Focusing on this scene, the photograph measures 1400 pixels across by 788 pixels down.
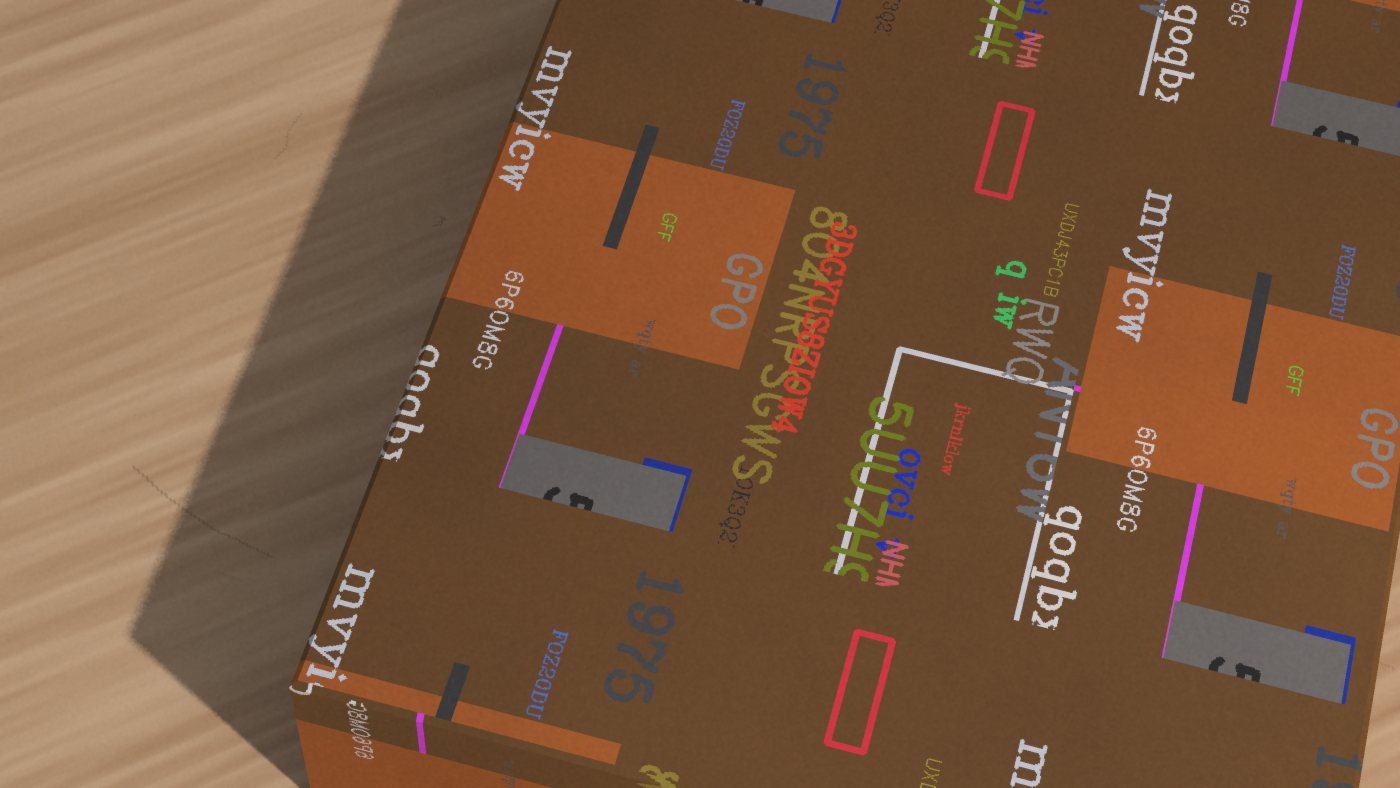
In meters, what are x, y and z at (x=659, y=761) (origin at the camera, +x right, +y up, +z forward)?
(-0.005, -0.043, 0.326)

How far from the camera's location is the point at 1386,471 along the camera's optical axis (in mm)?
351

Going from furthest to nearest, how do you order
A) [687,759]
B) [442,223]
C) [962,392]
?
[442,223], [962,392], [687,759]

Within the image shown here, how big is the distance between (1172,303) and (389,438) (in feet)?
0.337

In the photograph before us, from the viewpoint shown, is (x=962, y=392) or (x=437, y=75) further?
(x=437, y=75)

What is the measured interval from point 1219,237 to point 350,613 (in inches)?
4.91

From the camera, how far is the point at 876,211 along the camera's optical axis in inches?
14.53

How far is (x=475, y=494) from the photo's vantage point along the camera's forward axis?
0.344 m

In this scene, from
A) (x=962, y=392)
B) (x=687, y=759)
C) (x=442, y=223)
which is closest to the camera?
(x=687, y=759)

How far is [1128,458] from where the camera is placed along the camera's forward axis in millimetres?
350

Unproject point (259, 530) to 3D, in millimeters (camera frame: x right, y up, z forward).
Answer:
(-60, -19, 379)

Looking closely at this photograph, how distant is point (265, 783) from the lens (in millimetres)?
360

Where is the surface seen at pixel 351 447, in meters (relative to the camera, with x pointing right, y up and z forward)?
(-0.048, -0.007, 0.386)

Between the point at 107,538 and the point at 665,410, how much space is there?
0.082 m

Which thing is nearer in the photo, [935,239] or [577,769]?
[577,769]

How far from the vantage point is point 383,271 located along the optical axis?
40.2cm

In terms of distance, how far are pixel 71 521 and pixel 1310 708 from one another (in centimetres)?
16.6

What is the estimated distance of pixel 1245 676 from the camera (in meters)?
0.335

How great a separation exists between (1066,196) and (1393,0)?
0.060 meters

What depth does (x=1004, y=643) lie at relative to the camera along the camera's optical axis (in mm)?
336

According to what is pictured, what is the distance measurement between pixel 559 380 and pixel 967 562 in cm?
5.6

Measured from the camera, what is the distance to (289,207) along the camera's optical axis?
40.7cm
